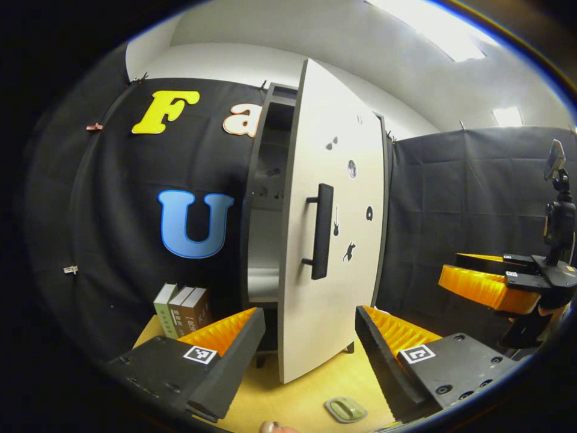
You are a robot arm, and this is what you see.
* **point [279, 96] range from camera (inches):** 18.2
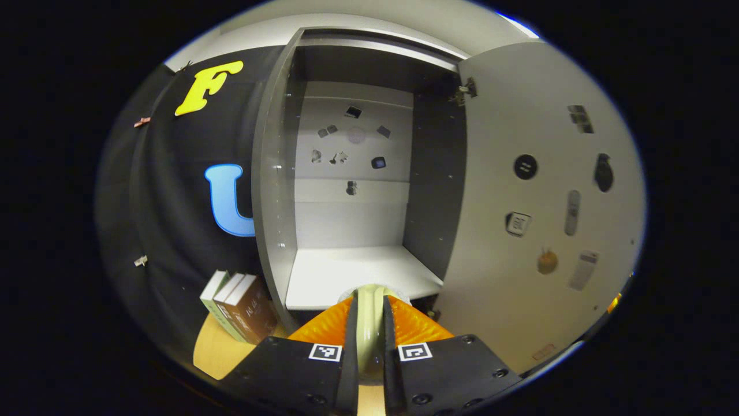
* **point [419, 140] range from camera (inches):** 19.8
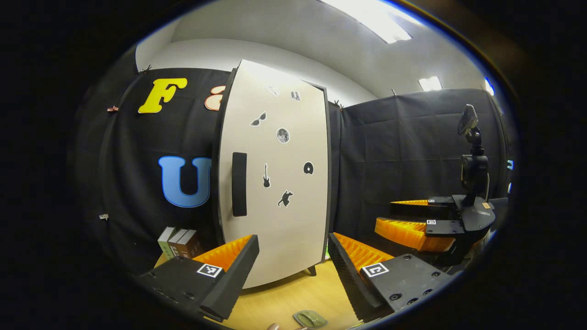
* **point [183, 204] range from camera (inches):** 25.1
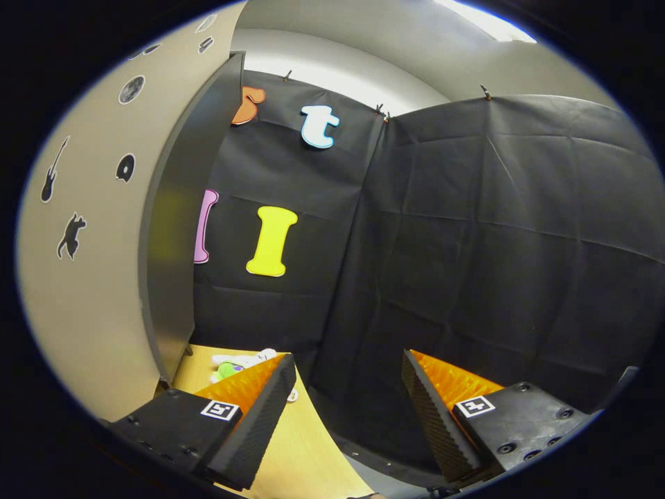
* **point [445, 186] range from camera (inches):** 24.0
